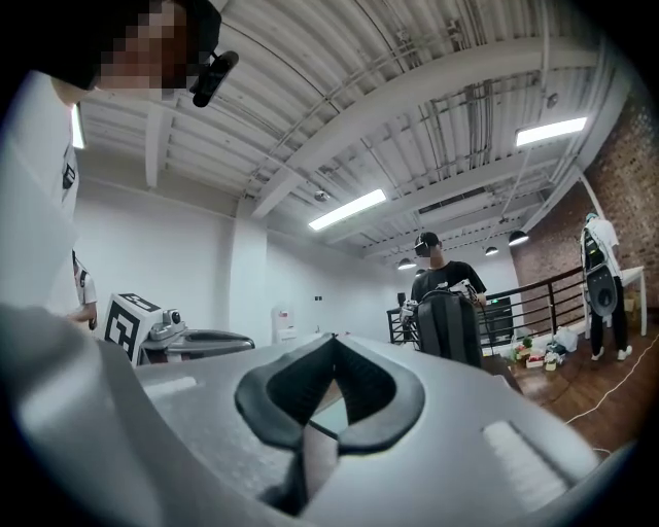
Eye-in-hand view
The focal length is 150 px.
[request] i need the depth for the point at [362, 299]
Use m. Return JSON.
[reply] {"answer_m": 4.62}
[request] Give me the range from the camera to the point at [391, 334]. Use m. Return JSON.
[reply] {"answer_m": 2.81}
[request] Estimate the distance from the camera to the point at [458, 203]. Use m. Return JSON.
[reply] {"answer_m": 2.42}
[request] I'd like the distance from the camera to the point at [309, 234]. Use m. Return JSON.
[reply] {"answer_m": 3.50}
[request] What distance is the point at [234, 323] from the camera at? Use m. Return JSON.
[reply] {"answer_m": 1.82}
